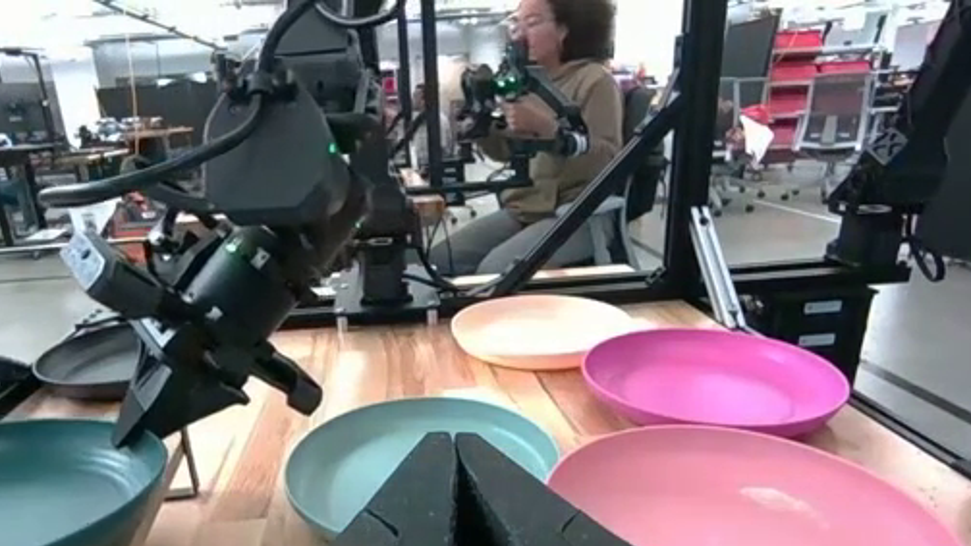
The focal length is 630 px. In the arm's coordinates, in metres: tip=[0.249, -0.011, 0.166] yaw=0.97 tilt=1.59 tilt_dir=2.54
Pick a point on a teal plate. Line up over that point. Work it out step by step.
Teal plate: pixel (348, 454)
Going straight down, the gripper lands: below the image
Offset right in the image ≈ -0.065 m
Offset up in the image ≈ 0.329 m
Image right, in the arm's axes = (cos(yaw), sin(yaw)) = (cos(0.97), sin(0.97)) = (0.565, 0.825)
Image up, in the arm's axes = (-sin(yaw), cos(yaw)) = (-0.825, 0.565)
Move = offset right · image right + offset up · image up = -0.065 · (0.565, 0.825) + 0.329 · (-0.825, 0.565) = (-0.308, 0.132) m
New position = tip + move = (0.249, -0.011) + (-0.308, 0.132) = (-0.059, 0.121) m
Distance to move = √((-0.308)² + 0.132²) = 0.335 m
Lined up already (within 0.02 m)? 0.335 ≥ 0.02, so no
